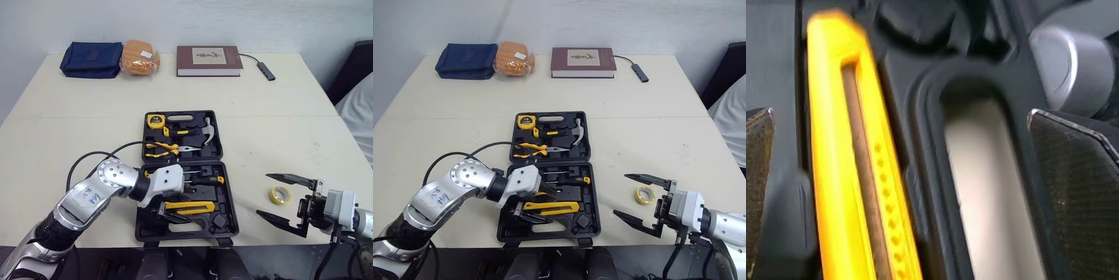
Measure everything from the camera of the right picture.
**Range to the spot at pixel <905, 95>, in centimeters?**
14.7 cm

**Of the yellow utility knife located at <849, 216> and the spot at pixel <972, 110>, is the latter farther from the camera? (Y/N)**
Y

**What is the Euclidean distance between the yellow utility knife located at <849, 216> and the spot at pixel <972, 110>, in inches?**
2.8 in

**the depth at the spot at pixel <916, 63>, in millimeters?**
154 mm

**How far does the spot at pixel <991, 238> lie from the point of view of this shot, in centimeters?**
16.0 cm

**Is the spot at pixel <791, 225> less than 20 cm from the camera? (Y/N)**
Y

